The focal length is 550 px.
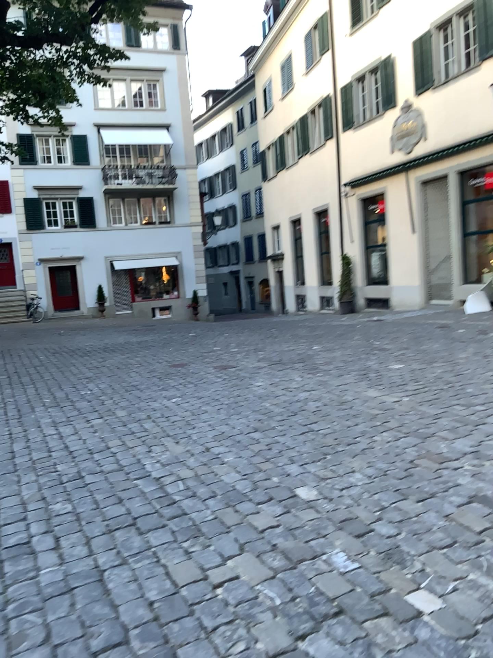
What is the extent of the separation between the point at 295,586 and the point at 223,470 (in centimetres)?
132

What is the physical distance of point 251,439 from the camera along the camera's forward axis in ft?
13.2

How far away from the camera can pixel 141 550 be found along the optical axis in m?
2.54

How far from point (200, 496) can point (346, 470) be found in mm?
913

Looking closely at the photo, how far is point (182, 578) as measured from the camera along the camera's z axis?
7.52ft

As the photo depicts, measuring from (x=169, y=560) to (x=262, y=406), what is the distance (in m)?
2.59

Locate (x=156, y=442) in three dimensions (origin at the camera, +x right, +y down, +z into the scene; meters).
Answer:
(-0.66, 0.90, 4.08)

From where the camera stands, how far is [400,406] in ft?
15.3

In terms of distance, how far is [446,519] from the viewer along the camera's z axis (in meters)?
2.64

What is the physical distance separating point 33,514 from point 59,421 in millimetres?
1784

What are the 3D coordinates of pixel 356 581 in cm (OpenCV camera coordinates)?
(45, 104, 219)

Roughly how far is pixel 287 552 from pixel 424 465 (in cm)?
128

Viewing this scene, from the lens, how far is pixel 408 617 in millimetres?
1960

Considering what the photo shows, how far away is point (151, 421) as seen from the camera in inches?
182

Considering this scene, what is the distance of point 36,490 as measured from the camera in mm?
3305

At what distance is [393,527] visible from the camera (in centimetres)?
261

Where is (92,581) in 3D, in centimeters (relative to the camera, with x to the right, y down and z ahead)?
(-65, 110, 232)
